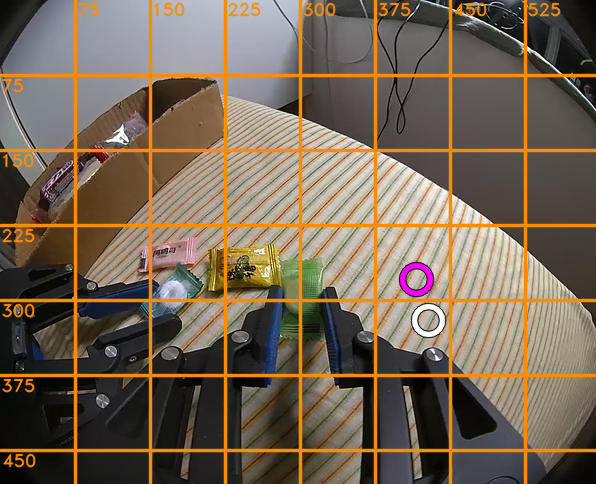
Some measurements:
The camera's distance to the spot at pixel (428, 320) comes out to 11.7 centimetres.
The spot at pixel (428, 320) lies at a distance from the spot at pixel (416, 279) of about 2.8 centimetres.
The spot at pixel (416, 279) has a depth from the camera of 13.2 centimetres.
